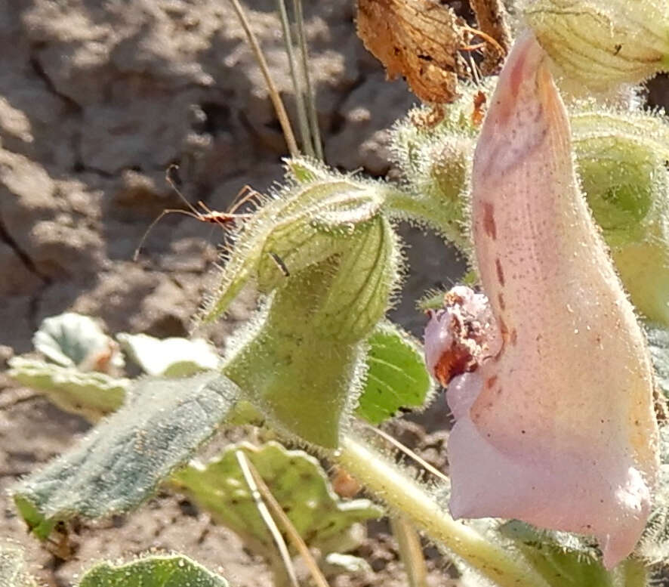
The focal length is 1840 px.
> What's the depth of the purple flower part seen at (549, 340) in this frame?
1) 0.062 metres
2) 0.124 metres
2)
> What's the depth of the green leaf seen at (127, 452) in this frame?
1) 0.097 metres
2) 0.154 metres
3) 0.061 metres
2)
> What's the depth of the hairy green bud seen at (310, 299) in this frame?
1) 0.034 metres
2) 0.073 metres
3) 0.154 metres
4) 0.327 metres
3)
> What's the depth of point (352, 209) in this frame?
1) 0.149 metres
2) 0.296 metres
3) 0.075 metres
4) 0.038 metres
1)
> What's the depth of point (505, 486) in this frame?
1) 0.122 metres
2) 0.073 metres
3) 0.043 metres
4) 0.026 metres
1)
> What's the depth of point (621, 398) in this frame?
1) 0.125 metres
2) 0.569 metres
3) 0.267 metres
1)
